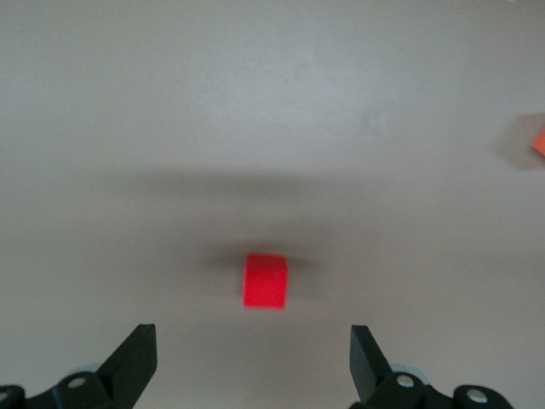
Tell me the distance between the camera and the spot at (88,302).
=> 42.8 cm
How far into the scene is the spot at (89,280), counting from the camera?
=> 42.1 cm
Quick check: how far is the spot at (57,215) from the spot at (88,302)?
=> 12.0 cm
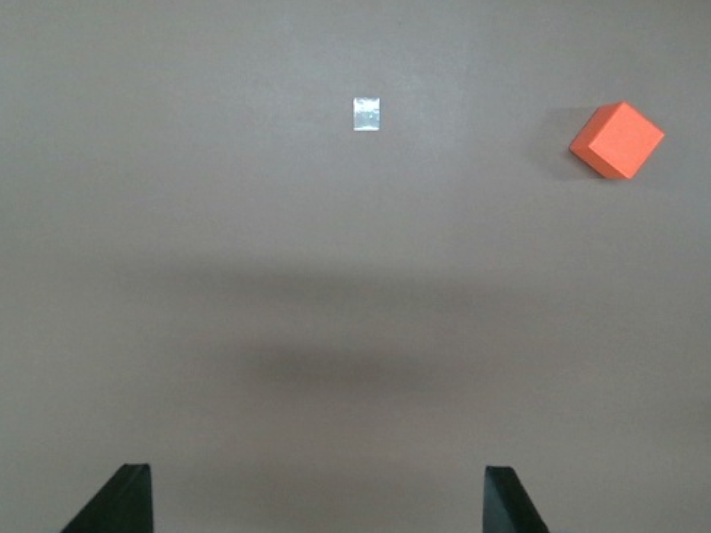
Tell me the distance between the camera and the spot at (387,388).
=> 57.8 cm
How far into the scene is the spot at (153,135), counting from the camera?
=> 53.5 cm
Quick check: how far is the spot at (322,433) from the spot at (71,193)?
=> 34.6 cm
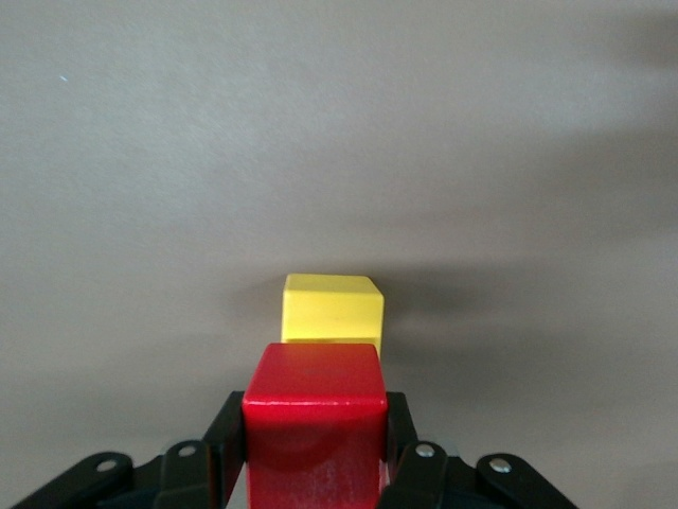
Tell me the distance between the camera and the spot at (49,225).
=> 23.3 cm
How far into the scene is the spot at (204,476), counting from the camera?
=> 10.3 cm
Quick check: how far is the spot at (49,225) from the spot at (428,234)?
=> 22.1 cm
